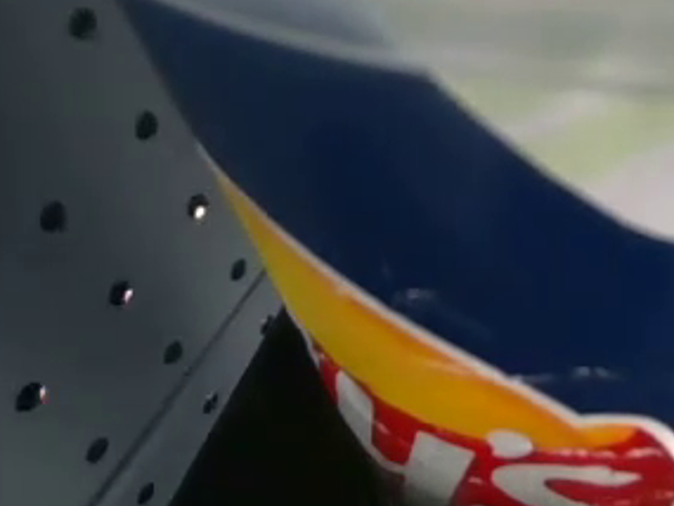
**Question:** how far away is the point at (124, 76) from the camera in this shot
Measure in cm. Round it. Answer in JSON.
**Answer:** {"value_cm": 15}

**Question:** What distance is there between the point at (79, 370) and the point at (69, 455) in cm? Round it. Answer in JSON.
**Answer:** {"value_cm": 2}

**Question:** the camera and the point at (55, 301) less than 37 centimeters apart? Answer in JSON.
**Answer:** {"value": true}

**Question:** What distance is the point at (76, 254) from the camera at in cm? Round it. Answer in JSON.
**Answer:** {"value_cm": 15}

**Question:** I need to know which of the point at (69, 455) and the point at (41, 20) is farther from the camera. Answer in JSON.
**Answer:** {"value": "point at (69, 455)"}

